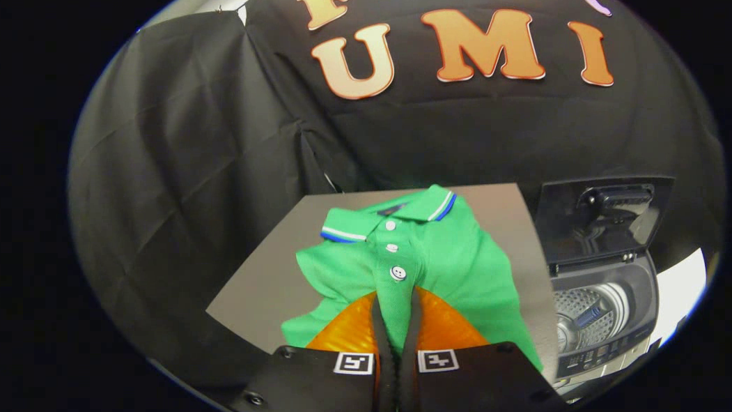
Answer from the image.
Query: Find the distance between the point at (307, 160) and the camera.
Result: 40.3 in
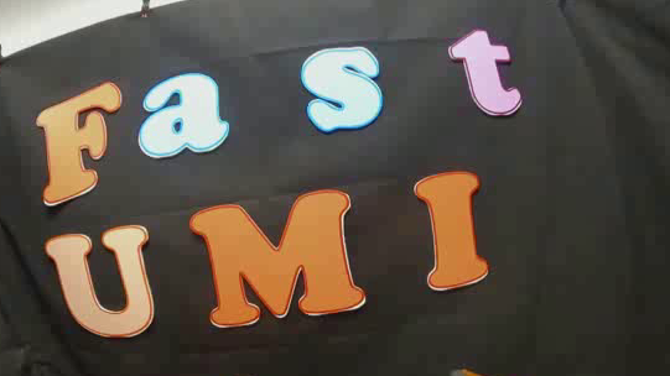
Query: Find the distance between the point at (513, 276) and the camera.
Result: 37.8 in
